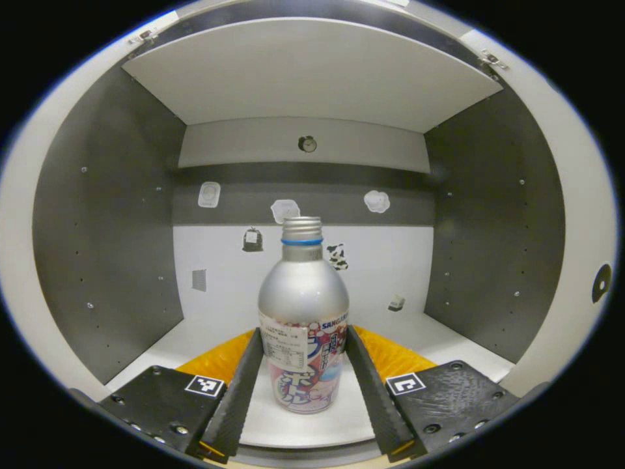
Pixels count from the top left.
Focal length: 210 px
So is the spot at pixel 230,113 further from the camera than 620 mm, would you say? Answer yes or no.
No.
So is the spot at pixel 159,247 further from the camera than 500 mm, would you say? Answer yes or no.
No.
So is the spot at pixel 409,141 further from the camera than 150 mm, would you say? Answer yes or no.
Yes.
